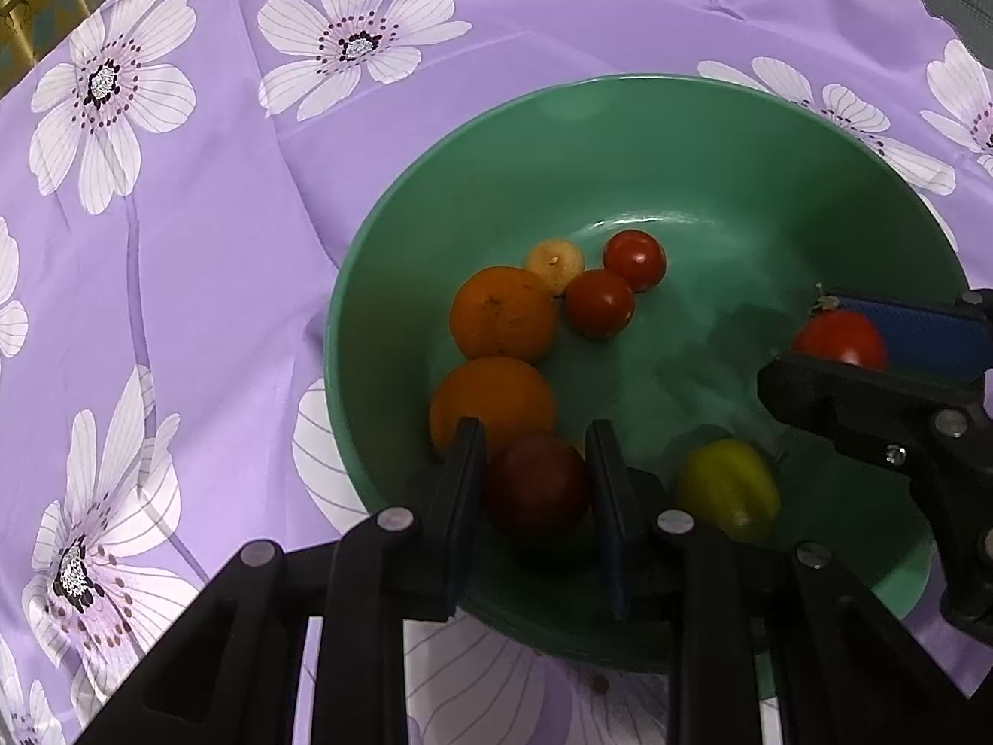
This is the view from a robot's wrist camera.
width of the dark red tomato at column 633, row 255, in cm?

2.9 centimeters

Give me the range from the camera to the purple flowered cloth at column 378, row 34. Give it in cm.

42.5 centimeters

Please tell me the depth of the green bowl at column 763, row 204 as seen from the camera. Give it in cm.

19.3 centimeters

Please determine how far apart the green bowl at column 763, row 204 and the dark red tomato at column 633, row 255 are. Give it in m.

0.069 meters

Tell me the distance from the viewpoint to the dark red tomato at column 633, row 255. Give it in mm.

194 millimeters

